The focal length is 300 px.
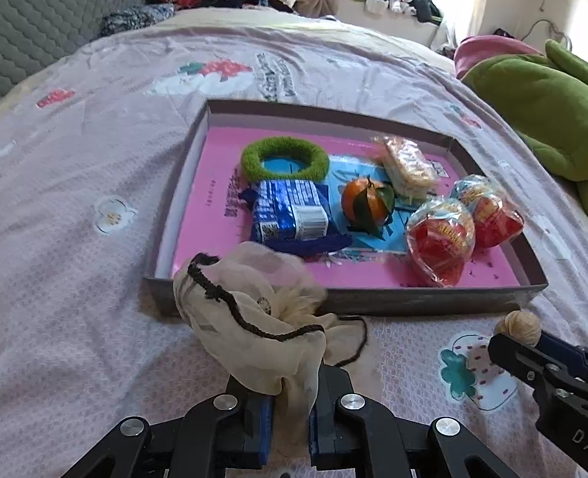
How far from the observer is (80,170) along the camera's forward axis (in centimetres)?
22.5

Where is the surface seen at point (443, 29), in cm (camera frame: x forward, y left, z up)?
(206.1, -135.6, 195.7)

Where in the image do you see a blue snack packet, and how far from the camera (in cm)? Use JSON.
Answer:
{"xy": [290, 217], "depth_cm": 19.2}

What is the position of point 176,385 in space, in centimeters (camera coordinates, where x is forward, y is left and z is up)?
(13.3, 6.0, -7.3)

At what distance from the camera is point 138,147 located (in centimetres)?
25.7

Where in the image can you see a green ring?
(285, 159)

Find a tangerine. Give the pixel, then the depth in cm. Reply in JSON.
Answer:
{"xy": [364, 201], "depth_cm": 20.8}

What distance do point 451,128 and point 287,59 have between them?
312 mm

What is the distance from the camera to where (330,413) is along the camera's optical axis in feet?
0.240

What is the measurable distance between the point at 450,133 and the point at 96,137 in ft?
1.577

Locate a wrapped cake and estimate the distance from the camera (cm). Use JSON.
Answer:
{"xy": [408, 165], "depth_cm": 26.3}

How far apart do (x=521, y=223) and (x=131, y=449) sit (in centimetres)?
28.4

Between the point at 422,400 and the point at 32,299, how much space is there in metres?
0.242

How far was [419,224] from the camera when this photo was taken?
0.196m

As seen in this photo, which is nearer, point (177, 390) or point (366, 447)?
point (366, 447)

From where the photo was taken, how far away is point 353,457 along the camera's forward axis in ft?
0.201

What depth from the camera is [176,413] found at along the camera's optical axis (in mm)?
123

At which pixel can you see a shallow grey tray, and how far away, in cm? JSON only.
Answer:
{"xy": [421, 302], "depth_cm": 17.4}

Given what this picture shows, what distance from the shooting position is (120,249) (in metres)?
0.178

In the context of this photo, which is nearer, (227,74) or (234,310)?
(234,310)

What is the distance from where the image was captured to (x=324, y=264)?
20.3 centimetres

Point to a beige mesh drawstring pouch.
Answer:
(255,325)

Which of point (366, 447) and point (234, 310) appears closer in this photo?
point (366, 447)
